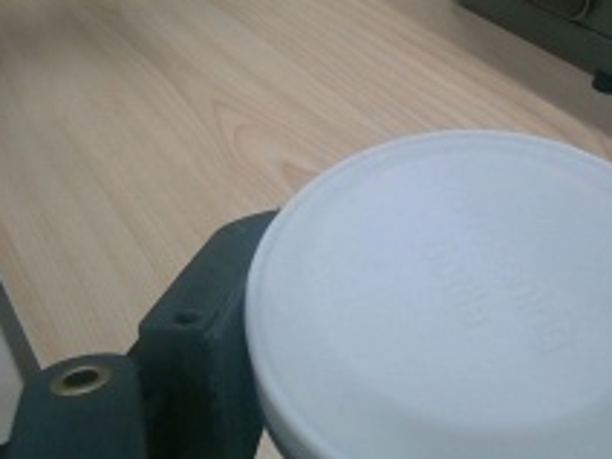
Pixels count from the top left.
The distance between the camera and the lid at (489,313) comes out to 7 centimeters.
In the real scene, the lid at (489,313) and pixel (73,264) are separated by 29 centimeters, point to point.
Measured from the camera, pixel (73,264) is 33 centimeters away.
